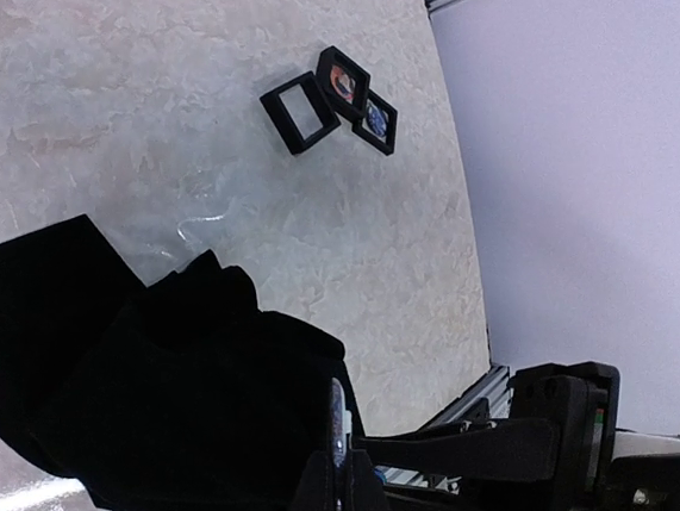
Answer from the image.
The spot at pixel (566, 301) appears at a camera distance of 65 centimetres.
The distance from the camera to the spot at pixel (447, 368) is 59 centimetres.
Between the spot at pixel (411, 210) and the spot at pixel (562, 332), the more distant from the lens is the spot at pixel (562, 332).
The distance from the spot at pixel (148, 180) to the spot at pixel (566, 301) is 66 centimetres.
